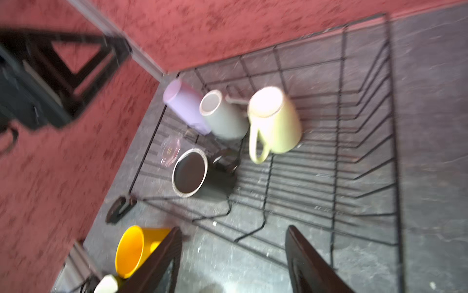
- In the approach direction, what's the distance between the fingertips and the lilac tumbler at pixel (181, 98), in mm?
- Estimated 297 millimetres.
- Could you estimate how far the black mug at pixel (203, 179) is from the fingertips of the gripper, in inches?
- 7.0 inches from the fingertips.
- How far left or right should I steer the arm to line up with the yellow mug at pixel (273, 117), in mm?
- Roughly 62 millimetres right for the yellow mug at pixel (273, 117).
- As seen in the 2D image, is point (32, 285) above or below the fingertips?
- In the 2D image, point (32, 285) is below the fingertips.
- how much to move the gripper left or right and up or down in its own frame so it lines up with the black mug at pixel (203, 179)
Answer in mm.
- To line the gripper up with the black mug at pixel (203, 179) in its own frame, it should move 46 millimetres left and 80 millimetres down.
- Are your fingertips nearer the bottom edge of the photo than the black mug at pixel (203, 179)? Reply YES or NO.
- YES.
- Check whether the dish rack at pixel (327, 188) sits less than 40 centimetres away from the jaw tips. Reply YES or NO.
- YES.
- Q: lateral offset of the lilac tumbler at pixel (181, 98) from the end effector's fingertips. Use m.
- My estimate is 0.112 metres left.
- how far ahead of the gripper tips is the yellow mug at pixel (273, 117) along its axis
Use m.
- Roughly 0.173 metres.
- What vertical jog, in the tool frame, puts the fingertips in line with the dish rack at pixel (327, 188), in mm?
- The TCP, moving up or down in the gripper's own frame to center on the dish rack at pixel (327, 188), needs to go 105 millimetres down.
